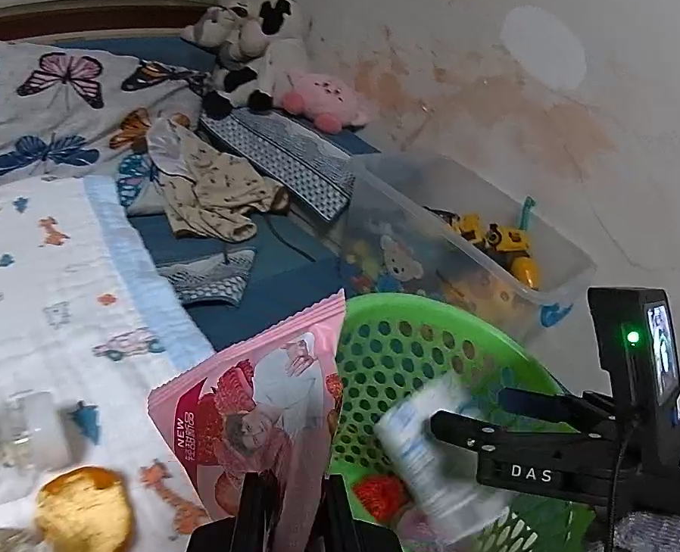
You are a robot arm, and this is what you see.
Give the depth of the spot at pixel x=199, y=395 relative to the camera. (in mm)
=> 118 mm
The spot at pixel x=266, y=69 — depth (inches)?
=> 44.2 in
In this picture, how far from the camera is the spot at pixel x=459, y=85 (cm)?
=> 95.7 cm
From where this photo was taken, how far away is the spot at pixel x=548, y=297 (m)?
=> 0.652 m
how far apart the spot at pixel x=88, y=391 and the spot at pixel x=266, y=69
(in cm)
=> 106.8 cm
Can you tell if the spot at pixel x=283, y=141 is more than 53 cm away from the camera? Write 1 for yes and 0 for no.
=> 1
